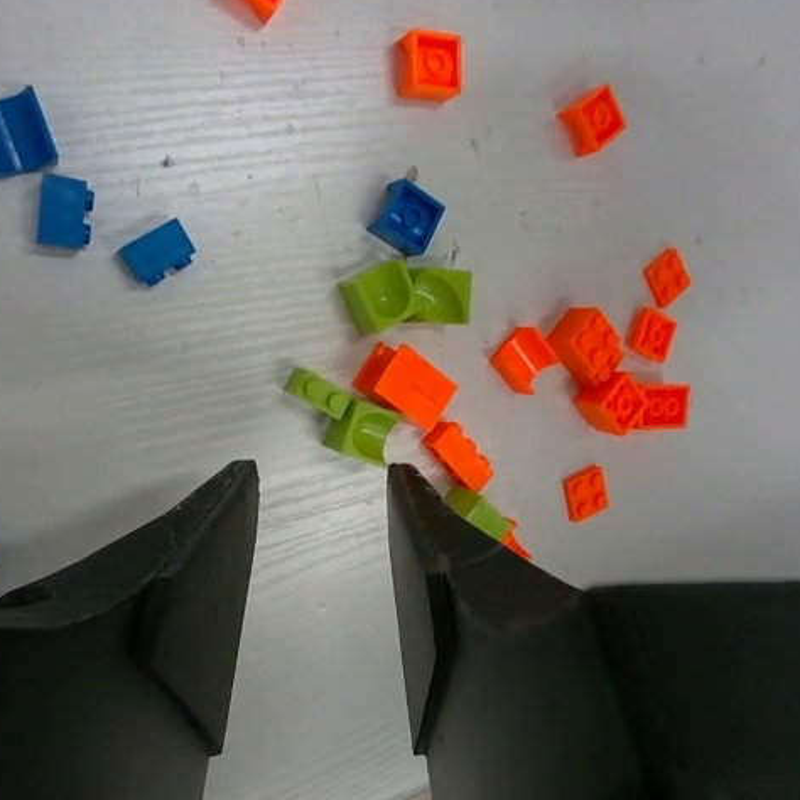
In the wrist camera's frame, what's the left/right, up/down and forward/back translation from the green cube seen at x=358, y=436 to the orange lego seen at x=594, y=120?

right by 75 millimeters / up by 99 millimeters / forward by 22 millimeters

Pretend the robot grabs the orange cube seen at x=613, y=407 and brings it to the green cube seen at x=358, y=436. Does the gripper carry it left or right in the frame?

left

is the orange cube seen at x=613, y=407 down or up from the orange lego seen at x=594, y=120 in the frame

down

